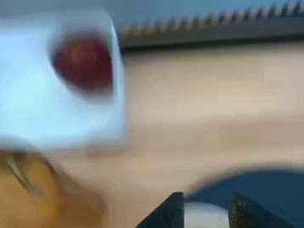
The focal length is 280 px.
the red fruit @ (84, 61) est. width:
6 centimeters.
nearer the camera, the white tray @ (14, 99) or the red fruit @ (84, 61):
The red fruit.
